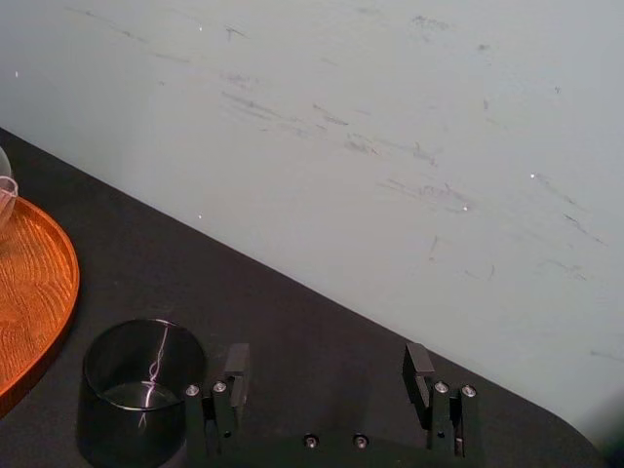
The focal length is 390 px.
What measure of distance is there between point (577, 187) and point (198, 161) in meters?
0.38

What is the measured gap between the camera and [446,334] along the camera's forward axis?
0.41 meters

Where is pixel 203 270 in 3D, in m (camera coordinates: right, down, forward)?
(-0.114, 0.031, 0.393)

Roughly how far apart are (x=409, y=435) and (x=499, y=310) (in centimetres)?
16.4

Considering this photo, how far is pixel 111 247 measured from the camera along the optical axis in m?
0.37

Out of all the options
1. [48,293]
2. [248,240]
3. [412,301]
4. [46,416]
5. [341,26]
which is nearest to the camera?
[46,416]

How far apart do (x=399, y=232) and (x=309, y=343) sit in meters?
0.14

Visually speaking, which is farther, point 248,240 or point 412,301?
point 248,240

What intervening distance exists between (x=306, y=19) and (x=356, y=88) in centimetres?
7.7

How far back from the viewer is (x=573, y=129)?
318 millimetres

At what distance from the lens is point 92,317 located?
0.963 ft

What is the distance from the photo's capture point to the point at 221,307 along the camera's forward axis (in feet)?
1.16

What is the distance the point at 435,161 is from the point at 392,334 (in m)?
0.18

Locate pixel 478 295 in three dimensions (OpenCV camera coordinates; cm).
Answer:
(16.6, 5.7, 38.9)

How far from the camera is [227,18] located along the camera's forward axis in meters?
0.37

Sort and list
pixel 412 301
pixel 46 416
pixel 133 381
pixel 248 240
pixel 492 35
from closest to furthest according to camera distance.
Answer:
pixel 46 416 → pixel 133 381 → pixel 492 35 → pixel 412 301 → pixel 248 240

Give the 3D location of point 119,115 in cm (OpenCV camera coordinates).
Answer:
(-22.8, -14.5, 44.5)

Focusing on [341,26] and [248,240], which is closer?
[341,26]

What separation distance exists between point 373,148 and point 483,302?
0.19 meters

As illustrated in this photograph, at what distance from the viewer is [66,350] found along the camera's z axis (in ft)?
0.86

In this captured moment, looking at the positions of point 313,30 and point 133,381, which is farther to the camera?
point 313,30

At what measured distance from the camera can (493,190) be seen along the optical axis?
35.2cm

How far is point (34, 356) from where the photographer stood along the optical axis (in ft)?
0.76
